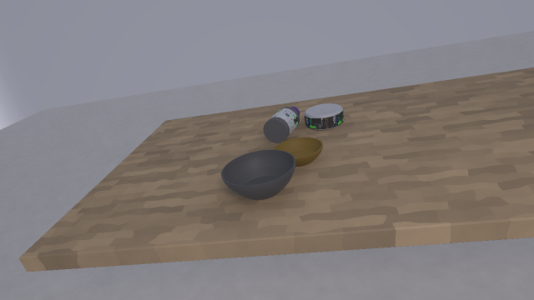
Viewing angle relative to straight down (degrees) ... 66
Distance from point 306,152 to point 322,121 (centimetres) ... 11.6
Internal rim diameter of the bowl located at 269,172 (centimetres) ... 11.5
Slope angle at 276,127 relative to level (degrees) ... 90
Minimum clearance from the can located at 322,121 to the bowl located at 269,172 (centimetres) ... 18.0
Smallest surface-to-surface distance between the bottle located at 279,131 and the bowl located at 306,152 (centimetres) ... 3.9
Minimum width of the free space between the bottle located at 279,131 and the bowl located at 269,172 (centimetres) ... 11.9
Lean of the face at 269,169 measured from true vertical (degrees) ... 42
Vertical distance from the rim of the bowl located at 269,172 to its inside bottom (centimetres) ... 3.8
